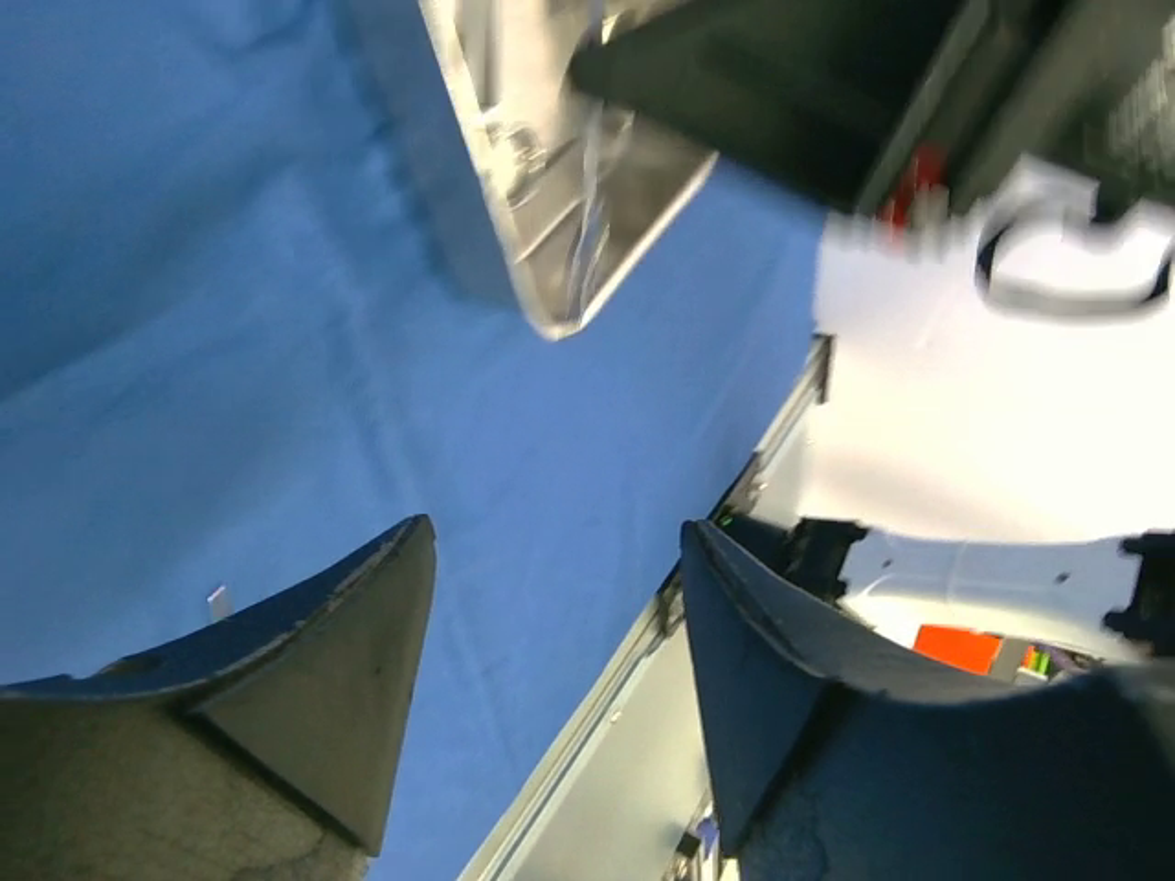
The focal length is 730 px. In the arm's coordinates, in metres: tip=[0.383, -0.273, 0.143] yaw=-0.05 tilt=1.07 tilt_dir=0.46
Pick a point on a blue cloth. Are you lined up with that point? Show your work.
Blue cloth: at (250, 377)
Spot straight below the gripper: (218, 409)
Gap right in the image ~ 0.012 m
Gap up in the image ~ 0.007 m
Image right, in the arm's axes = (cos(yaw), sin(yaw)) = (cos(-0.05), sin(-0.05)) = (0.999, -0.050)
Image up, in the arm's axes = (-sin(yaw), cos(yaw)) = (0.050, 0.999)
Move = gap right * image right + gap up * image up = 0.012 * (0.999, -0.050) + 0.007 * (0.050, 0.999) = (0.012, 0.006) m
Target = tip + move = (0.383, -0.273) + (0.012, 0.006) = (0.395, -0.267) m
Length of the move = sqrt(0.012**2 + 0.006**2) = 0.013 m
Lined up (within 0.02 m)? 0.013 < 0.02, so yes
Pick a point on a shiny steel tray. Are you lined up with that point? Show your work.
Shiny steel tray: at (548, 191)
Spot straight below the gripper: (218, 409)
Gap right in the image ~ 0.163 m
Gap up in the image ~ 0.047 m
Image right, in the arm's axes = (cos(yaw), sin(yaw)) = (cos(-0.05), sin(-0.05)) = (0.999, -0.050)
Image up, in the arm's axes = (-sin(yaw), cos(yaw)) = (0.050, 0.999)
Move = gap right * image right + gap up * image up = 0.163 * (0.999, -0.050) + 0.047 * (0.050, 0.999) = (0.165, 0.039) m
Target = tip + move = (0.383, -0.273) + (0.165, 0.039) = (0.548, -0.234) m
Length of the move = sqrt(0.165**2 + 0.039**2) = 0.170 m
Lined up (within 0.02 m)? 0.170 >= 0.02, so no
